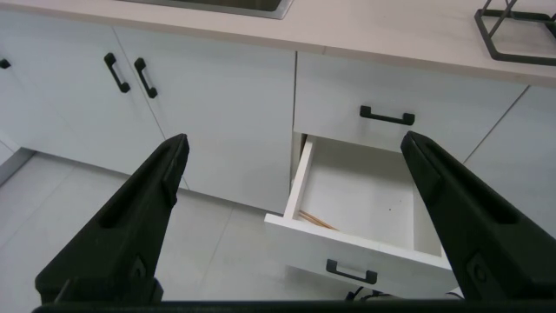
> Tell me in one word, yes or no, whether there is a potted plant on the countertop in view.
No
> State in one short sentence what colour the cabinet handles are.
The cabinet handles are black.
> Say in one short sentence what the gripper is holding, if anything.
The gripper isn't visibly holding anything.
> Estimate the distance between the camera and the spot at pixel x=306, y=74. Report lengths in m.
0.543
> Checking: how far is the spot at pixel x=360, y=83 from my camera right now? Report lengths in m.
0.527
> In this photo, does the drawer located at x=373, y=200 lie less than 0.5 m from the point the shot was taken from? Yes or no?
No.
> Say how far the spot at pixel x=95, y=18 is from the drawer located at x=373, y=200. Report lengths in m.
0.747
